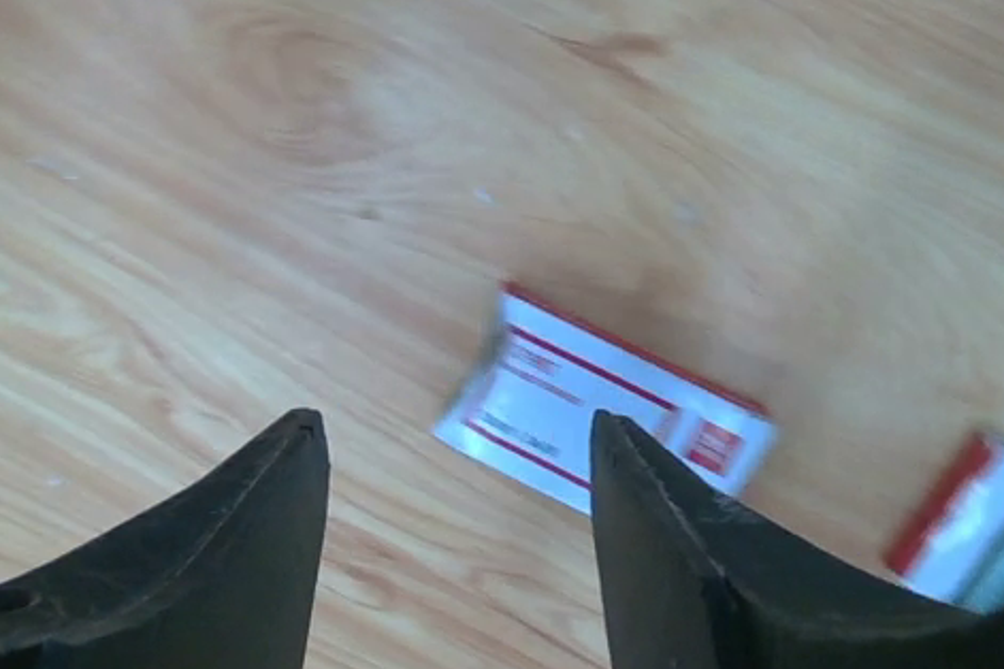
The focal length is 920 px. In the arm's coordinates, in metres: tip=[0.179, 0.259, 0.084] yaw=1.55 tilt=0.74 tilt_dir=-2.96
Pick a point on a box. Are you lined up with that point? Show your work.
Box: at (559, 371)
Spot straight below the gripper: (486, 362)
Offset right in the image: about 0.016 m
Offset up in the image: about -0.002 m
Image right, in the arm's axes = (cos(yaw), sin(yaw)) = (cos(1.55), sin(1.55)) = (0.021, 1.000)
Image up, in the arm's axes = (-sin(yaw), cos(yaw)) = (-1.000, 0.021)
Move = offset right * image right + offset up * image up = 0.016 * (0.021, 1.000) + (-0.002) * (-1.000, 0.021) = (0.002, 0.016) m
New position = tip + move = (0.179, 0.259) + (0.002, 0.016) = (0.181, 0.275) m
Distance to move = sqrt(0.002^2 + 0.016^2) = 0.016 m
Lined up (within 0.02 m)? 0.016 < 0.02, so yes
